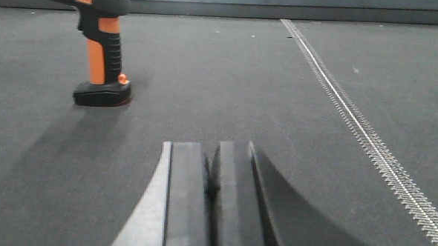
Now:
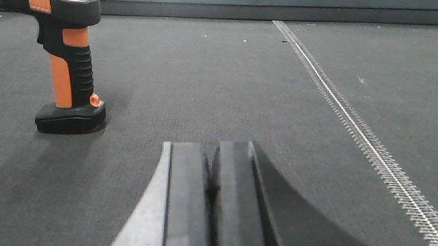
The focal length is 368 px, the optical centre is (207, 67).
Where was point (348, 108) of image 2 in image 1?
[341, 92]
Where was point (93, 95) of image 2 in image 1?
[121, 75]
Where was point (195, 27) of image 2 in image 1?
[208, 24]
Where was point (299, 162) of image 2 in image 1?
[292, 131]
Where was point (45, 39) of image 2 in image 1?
[84, 26]
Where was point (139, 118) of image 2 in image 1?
[159, 96]
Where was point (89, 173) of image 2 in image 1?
[119, 133]
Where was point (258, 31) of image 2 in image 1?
[267, 28]
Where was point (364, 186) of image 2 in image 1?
[344, 149]
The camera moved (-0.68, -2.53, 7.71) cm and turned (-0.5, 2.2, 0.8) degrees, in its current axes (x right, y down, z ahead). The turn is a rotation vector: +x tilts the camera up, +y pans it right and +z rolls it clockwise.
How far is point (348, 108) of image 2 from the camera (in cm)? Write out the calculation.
In image 1: (341, 92)
Lens distortion: small
Corrected for the turn = (341, 92) rotated by (0.5, -2.2, -0.8) degrees = (325, 87)
Shift in x = 325 − 348 = -23 px
Pixels from centre = 325 − 207 = 118 px
Depth = (focal length × move right − pixels from centre × move ahead) / shift = (368 × (-0.68) − 118 × 7.71) / (-23) = (-250.24 − 909.78) / (-23) = -1160.02 / (-23) = 50.4 cm
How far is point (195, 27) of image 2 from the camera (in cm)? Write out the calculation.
In image 1: (208, 24)
Lens distortion: small
Corrected for the turn = (208, 24) rotated by (0.5, -2.2, -0.8) degrees = (193, 21)
Shift in y = 21 − 27 = -6 px, too small to triangulate
Estimated depth ≈ 91.4 cm
